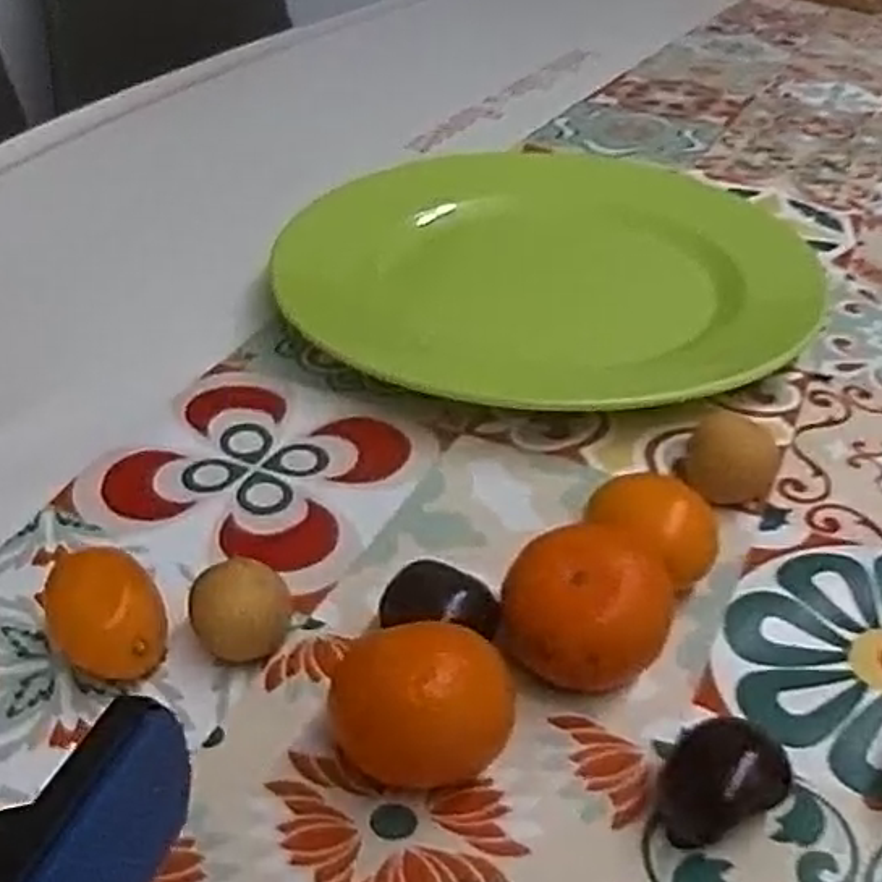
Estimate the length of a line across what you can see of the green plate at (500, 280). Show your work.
Real span ~ 21.3 cm
Edge pixels: (270, 271), (823, 292)
Apparent span = sqrt((823 - 270)**2 + (292 - 271)**2) = 553 px
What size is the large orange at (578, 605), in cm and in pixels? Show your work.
Real span ~ 4.0 cm
Edge pixels: (508, 570), (662, 647)
Apparent span = sqrt((662 - 508)**2 + (647 - 570)**2) = 172 px
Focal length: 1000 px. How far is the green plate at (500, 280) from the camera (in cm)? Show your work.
Depth = focal length * real span / apparent span = 1000 * 21.3 / 553 = 38.5 cm
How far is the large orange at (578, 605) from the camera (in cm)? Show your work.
Depth = focal length * real span / apparent span = 1000 * 4.0 / 172 = 23.3 cm
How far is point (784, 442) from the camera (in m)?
0.33
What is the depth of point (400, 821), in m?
0.20
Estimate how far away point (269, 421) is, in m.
0.32
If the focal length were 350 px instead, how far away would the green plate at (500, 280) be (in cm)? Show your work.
Depth = focal length * real span / apparent span = 350 * 21.3 / 553 = 13.5 cm
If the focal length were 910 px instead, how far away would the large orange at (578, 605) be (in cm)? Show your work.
Depth = focal length * real span / apparent span = 910 * 4.0 / 172 = 21.2 cm
